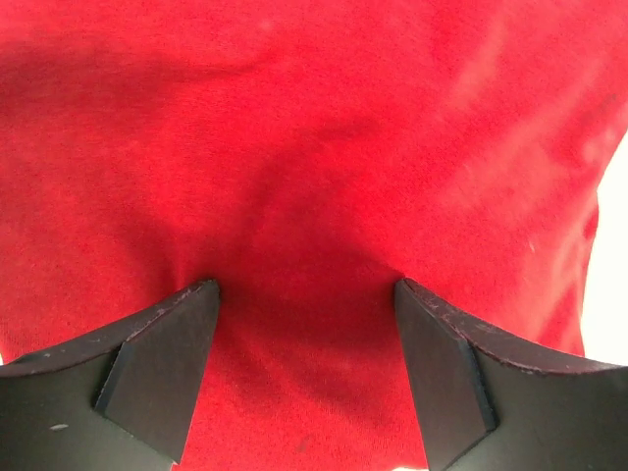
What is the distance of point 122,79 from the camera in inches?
4.83

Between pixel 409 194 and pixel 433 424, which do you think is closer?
pixel 433 424

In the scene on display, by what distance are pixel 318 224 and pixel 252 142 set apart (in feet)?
0.118

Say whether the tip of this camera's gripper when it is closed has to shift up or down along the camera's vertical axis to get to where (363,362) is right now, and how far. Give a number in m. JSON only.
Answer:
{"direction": "down", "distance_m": 0.032}

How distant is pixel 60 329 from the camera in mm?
132

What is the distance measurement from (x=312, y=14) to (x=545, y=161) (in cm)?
10.3

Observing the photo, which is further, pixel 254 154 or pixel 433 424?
pixel 254 154

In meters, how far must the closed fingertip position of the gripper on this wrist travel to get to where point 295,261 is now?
0.013

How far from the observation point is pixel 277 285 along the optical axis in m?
0.142

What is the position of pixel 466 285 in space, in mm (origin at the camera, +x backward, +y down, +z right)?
(-149, 17, 58)

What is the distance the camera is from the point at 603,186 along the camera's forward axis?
0.554 ft

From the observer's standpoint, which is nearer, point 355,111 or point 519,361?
point 519,361

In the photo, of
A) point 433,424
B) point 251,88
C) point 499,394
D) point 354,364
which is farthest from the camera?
point 354,364

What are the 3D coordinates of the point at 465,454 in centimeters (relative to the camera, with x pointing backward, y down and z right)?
(-8.1, 4.5, 3.2)

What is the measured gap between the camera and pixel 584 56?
0.472 ft

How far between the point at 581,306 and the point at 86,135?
0.693ft

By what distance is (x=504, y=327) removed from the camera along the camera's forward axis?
6.09 inches

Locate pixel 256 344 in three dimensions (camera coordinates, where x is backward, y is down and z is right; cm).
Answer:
(-14.8, 4.0, -2.3)

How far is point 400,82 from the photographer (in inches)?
5.20

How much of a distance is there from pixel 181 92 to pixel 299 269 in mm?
72

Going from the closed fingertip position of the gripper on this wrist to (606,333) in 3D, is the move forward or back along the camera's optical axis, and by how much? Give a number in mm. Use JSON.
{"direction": "forward", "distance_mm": 32}

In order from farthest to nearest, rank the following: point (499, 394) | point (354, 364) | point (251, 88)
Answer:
point (354, 364) > point (251, 88) > point (499, 394)

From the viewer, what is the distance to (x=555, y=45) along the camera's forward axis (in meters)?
0.142

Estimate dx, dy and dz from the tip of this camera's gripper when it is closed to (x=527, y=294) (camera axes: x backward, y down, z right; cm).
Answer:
(-0.5, 0.6, 9.1)

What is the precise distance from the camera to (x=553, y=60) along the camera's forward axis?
14.2cm

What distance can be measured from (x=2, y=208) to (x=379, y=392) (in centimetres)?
15.0

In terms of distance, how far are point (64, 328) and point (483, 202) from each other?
0.515 feet
